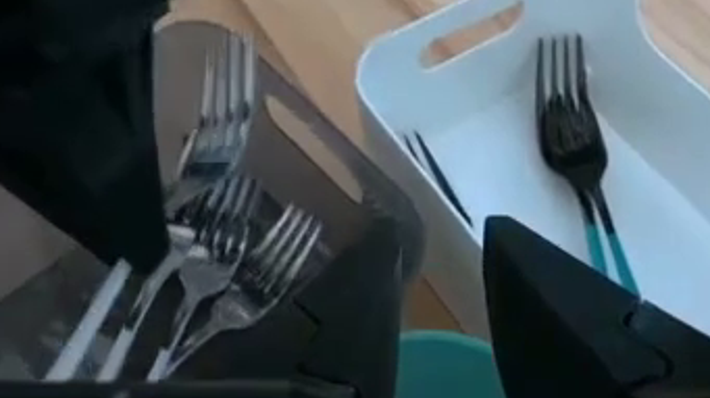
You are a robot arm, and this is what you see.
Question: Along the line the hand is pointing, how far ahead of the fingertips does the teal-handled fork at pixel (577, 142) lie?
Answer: approximately 0.193 metres

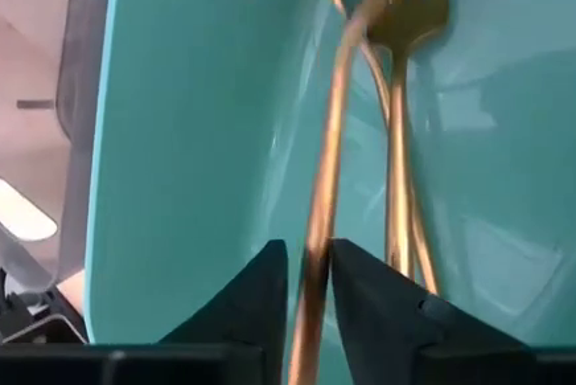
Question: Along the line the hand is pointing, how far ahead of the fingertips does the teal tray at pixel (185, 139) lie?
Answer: approximately 0.049 metres

